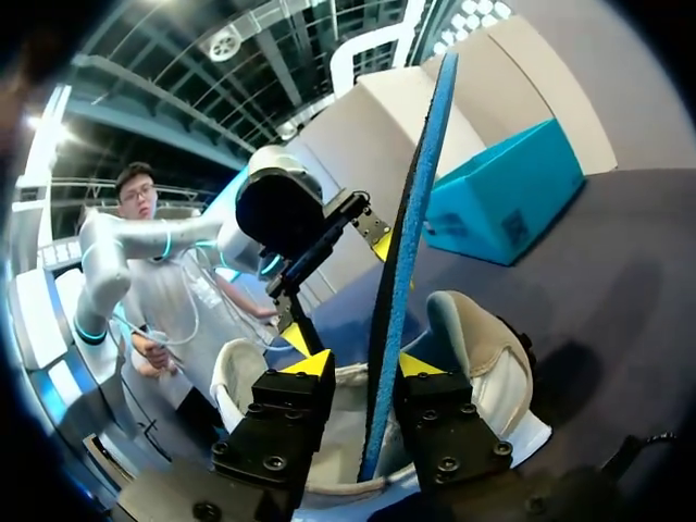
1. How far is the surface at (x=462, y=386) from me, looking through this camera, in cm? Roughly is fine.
roughly 7 centimeters
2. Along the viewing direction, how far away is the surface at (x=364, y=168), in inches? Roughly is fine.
roughly 65 inches
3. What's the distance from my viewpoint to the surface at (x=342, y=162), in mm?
roughly 1703 millimeters
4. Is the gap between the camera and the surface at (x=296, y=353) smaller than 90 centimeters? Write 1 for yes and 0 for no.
1
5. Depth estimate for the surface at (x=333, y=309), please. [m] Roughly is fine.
roughly 0.71 meters
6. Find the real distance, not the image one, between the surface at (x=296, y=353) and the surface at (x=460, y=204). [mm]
roughly 492 millimeters
